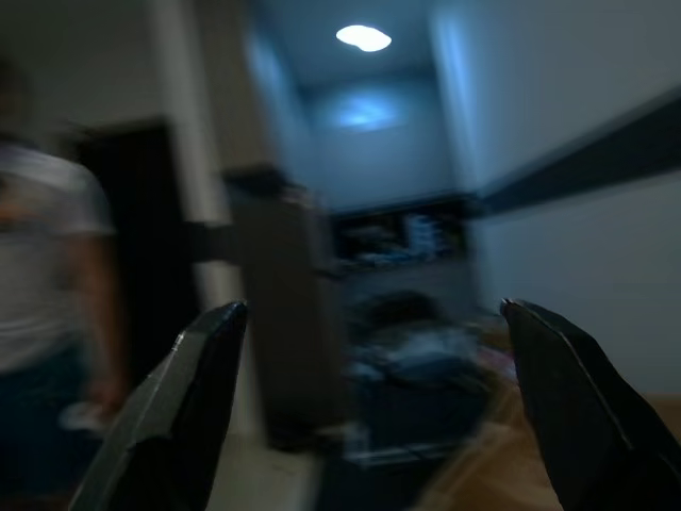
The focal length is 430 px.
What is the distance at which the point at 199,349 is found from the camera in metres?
0.080

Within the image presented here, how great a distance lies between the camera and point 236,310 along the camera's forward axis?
98 mm

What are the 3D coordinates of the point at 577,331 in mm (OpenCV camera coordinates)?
(48, 17, 88)

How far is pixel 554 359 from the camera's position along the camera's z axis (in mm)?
85

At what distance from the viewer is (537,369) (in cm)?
9.4

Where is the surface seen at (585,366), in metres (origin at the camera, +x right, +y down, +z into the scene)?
(0.044, 0.021, 0.078)

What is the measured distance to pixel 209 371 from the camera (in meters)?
0.080

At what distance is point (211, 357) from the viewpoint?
8.1 cm

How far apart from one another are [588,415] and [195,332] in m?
0.073

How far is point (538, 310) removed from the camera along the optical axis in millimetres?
106

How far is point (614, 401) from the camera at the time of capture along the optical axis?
0.071 meters

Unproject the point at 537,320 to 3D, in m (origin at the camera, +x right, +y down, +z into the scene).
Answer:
(0.044, 0.016, 0.096)

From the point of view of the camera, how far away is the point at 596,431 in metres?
0.071
